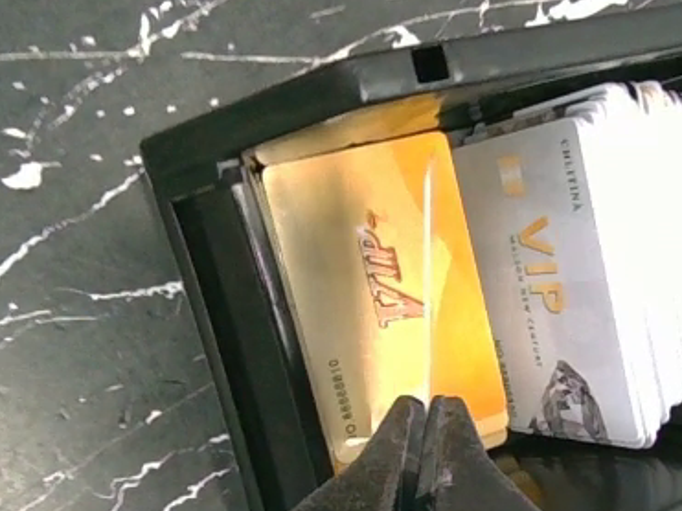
Taking depth into account, the point at [598, 219] and the point at [212, 90] are 110 millimetres apart.
Taking depth into account, the point at [515, 478] and the point at [635, 125] are 98 millimetres apart.
Taking depth into account, the point at [78, 17] and the point at [335, 340] are 106 millimetres apart.
Of the point at [212, 90] and the point at [671, 252], the more distant from the viewpoint is the point at [212, 90].
Measured from the camera, the point at [515, 478] is 208 millimetres away.
The point at [335, 340] has a depth from the camera of 216 millimetres.
In this image, the depth of the point at [598, 219] is roughly 190 millimetres.
From where the picture was taken, the point at [635, 125] is about 192 millimetres away.
